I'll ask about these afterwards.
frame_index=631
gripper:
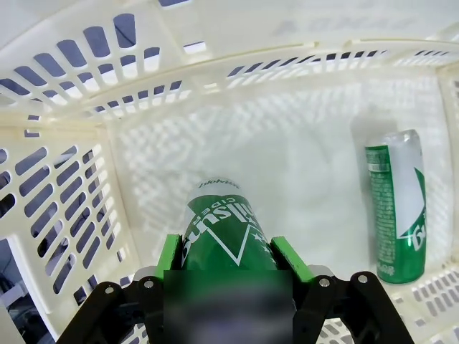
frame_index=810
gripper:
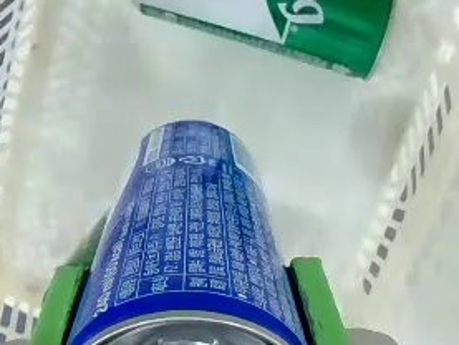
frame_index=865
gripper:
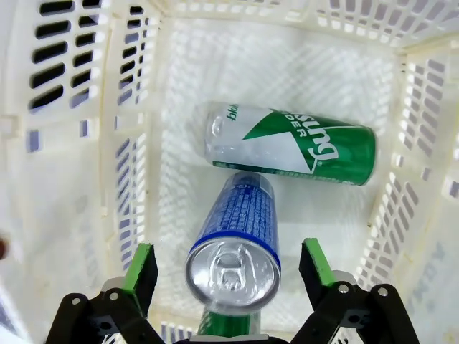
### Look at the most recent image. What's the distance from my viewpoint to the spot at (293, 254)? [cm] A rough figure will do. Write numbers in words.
twenty-seven centimetres

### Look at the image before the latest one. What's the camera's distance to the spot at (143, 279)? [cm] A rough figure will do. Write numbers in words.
twelve centimetres

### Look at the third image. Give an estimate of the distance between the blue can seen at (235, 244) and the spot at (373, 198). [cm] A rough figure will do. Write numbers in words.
eighteen centimetres

